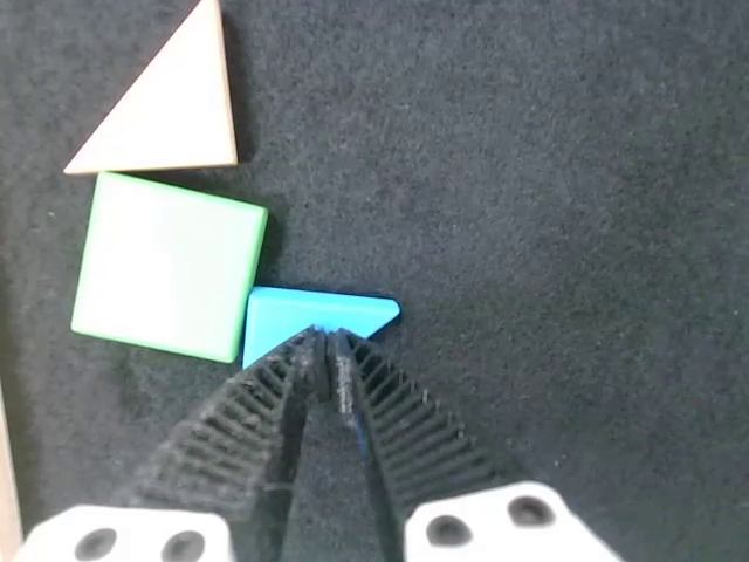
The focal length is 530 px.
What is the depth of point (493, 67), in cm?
12.1
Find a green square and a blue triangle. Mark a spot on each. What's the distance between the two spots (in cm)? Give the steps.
Green square: pixel (172, 252), depth: about 11.4 cm
Blue triangle: pixel (279, 313), depth: about 11.7 cm
Difference across the image: about 2.6 cm
Depth difference = 11.7 - 11.4 = 0.3 cm
Straight-line distance = sqrt(difference across the image^2 + depth difference^2) = sqrt(2.6^2 + 0.3^2) = 2.6 cm
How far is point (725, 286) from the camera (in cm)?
13.2
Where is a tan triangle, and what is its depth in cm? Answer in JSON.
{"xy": [170, 122], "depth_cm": 11.5}
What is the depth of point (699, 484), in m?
0.140
